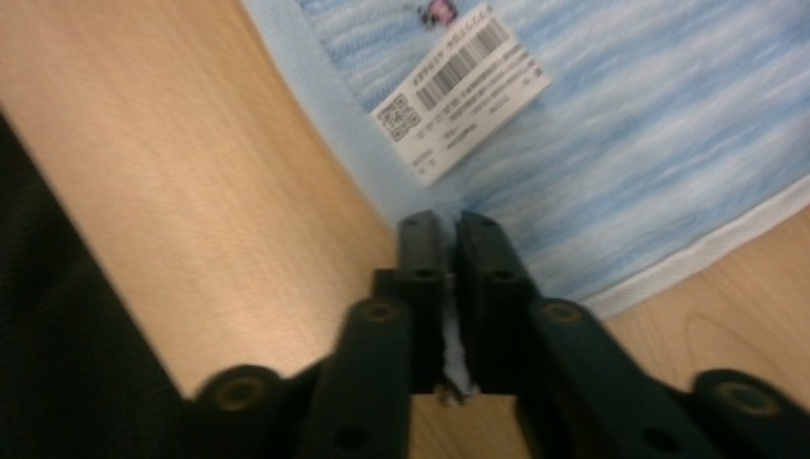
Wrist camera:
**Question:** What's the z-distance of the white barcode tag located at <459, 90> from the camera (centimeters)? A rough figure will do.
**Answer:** 12

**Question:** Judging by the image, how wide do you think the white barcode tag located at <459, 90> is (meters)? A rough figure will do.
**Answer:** 0.03

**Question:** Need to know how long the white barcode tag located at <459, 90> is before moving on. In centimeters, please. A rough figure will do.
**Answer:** 5

